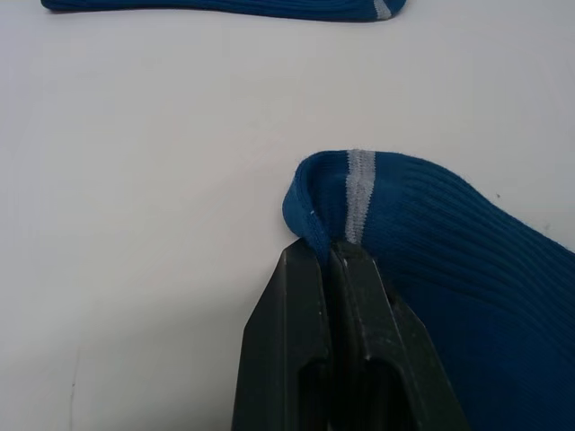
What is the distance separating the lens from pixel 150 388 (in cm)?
8.7

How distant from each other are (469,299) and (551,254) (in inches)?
1.22

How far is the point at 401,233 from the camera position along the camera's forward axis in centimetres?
9.5

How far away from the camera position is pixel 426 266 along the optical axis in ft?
0.31

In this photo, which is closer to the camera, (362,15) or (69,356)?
(69,356)

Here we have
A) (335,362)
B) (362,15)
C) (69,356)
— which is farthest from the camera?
(362,15)

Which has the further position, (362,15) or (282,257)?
(362,15)

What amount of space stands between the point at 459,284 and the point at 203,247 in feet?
0.24

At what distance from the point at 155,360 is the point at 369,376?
0.06 metres

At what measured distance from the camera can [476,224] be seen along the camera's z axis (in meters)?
0.10

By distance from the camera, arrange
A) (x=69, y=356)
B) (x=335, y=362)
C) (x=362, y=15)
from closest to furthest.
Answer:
(x=335, y=362)
(x=69, y=356)
(x=362, y=15)

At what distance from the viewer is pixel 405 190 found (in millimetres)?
99

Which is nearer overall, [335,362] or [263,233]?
[335,362]

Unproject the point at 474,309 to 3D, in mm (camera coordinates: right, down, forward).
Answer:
(51, 26, 95)

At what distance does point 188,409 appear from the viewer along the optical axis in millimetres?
85

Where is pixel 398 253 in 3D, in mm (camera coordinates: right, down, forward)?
(30, 11, 95)

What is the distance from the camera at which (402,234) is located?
0.10 metres

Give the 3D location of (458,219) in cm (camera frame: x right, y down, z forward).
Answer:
(4.8, 0.1, 9.9)

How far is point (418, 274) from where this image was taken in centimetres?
9.5

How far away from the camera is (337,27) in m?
0.18

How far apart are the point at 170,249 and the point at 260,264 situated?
28 mm

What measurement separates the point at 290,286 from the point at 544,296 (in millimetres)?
79

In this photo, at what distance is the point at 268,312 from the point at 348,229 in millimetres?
39
